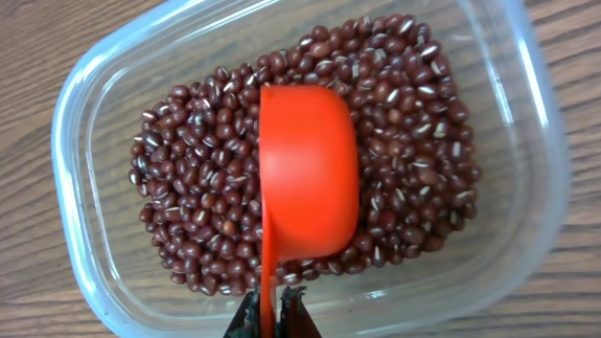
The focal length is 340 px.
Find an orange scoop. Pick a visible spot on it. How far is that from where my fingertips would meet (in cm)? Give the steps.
Where the fingertips would meet: pixel (280, 311), depth ≈ 9.5 cm
Orange scoop: pixel (308, 162), depth ≈ 9.6 cm
Forward = object depth − fingertip depth = 9.6 − 9.5 = 0.1 cm
Right of the fingertips ≈ 0.8 cm
Down from the fingertips ≈ -4.2 cm
Total distance = √(forward² + right² + down²) = √(0.1² + 0.8² + (-4.2)²) = 4.3 cm
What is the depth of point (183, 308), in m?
0.19
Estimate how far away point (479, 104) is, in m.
0.15
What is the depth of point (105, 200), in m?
0.21
